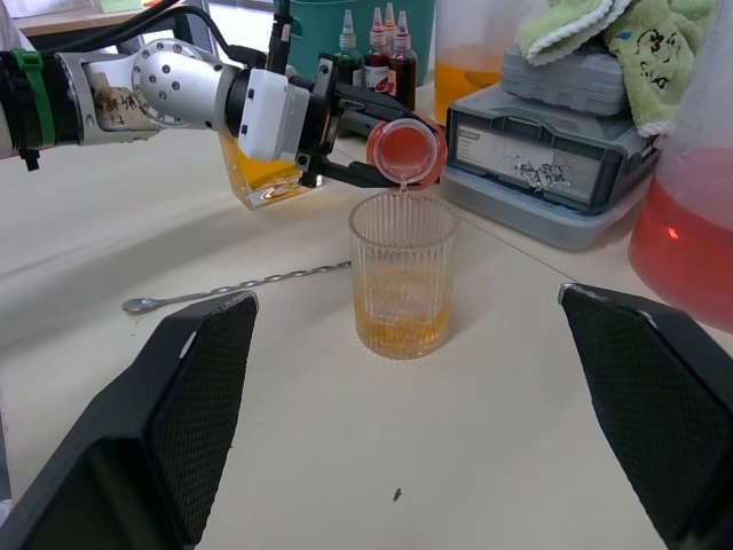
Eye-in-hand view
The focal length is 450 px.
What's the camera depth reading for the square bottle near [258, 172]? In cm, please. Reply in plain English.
The camera is separated from the square bottle near [258, 172] by 45.0 cm.
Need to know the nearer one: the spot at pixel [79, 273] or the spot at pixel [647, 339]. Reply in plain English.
Of the spot at pixel [79, 273] and the spot at pixel [647, 339], nearest the camera position is the spot at pixel [647, 339].
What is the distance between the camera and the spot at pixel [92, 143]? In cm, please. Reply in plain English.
The distance between the lens and the spot at pixel [92, 143] is 30.1 cm.
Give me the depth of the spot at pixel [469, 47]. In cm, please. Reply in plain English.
The distance between the camera and the spot at pixel [469, 47] comes out to 54.8 cm.
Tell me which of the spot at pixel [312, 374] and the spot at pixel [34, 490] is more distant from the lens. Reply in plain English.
Of the spot at pixel [312, 374] and the spot at pixel [34, 490], the one with the larger depth is the spot at pixel [312, 374].
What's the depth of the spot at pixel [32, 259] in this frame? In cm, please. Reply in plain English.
Looking through the camera, the spot at pixel [32, 259] is about 39.6 cm away.
